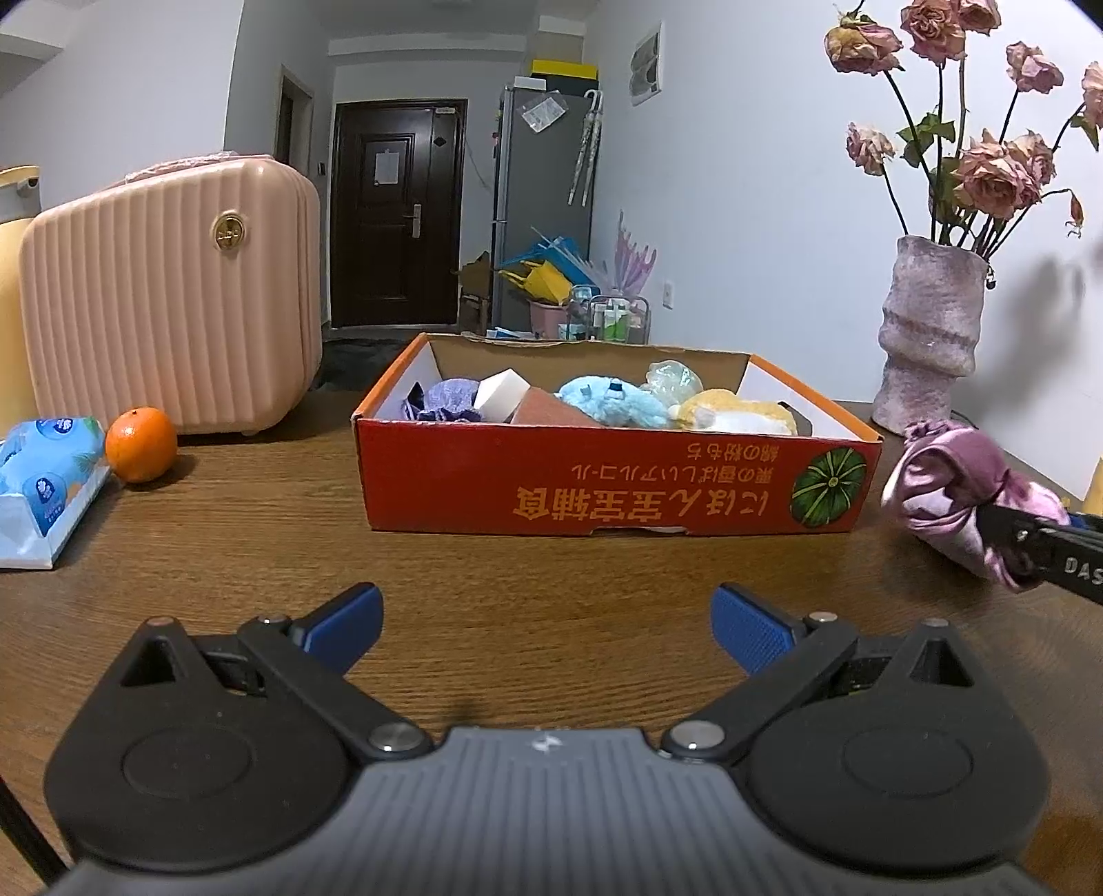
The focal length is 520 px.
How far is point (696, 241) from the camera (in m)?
1.570
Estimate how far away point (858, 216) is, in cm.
82.9
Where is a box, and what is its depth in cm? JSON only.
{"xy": [427, 477], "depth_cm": 27.6}
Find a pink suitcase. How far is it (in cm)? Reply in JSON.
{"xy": [170, 291], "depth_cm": 31.4}
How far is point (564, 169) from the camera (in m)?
2.624
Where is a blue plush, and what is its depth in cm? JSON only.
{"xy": [614, 402], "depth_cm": 37.1}
